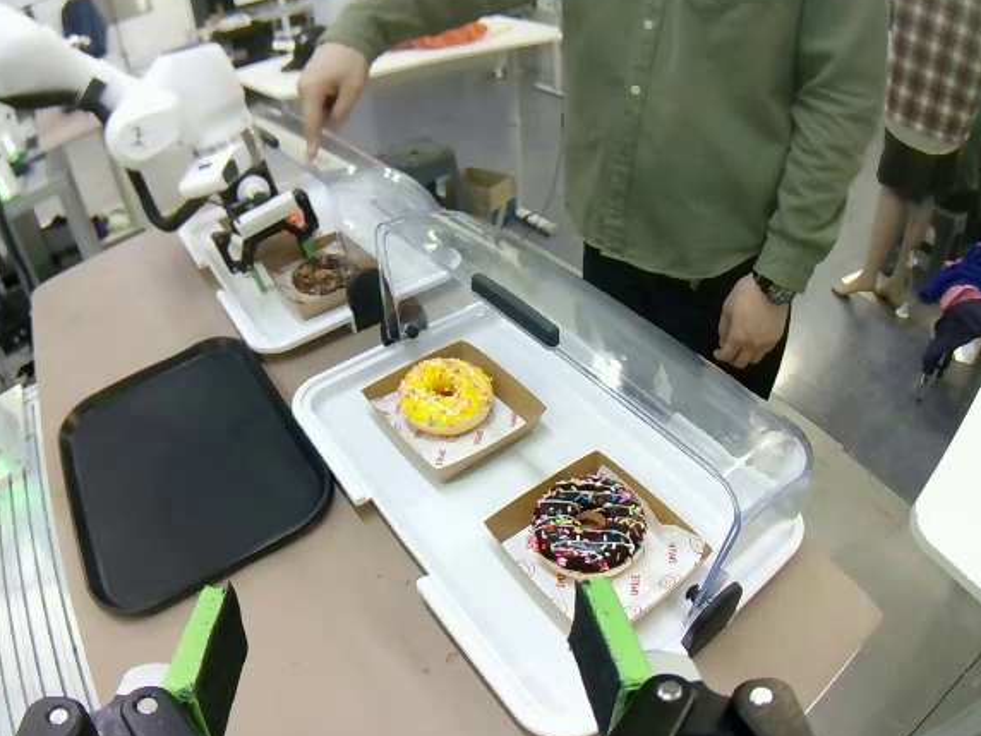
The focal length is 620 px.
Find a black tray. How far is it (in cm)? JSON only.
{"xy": [192, 469], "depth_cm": 61.6}
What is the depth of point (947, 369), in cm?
165.4
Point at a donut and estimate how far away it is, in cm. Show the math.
Position in the image: (443, 392)
Endpoints: (400, 397), (491, 397)
Size in pixels = 491 - 400 = 91 px
Actual size ≈ 8.9 cm
Depth = focal length * actual size / size in pixels = 620 * 8.9 / 91 = 60.6 cm
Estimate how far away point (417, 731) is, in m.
0.409
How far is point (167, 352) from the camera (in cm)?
77.0
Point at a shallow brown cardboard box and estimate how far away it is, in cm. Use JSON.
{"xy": [311, 306], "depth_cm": 76.9}
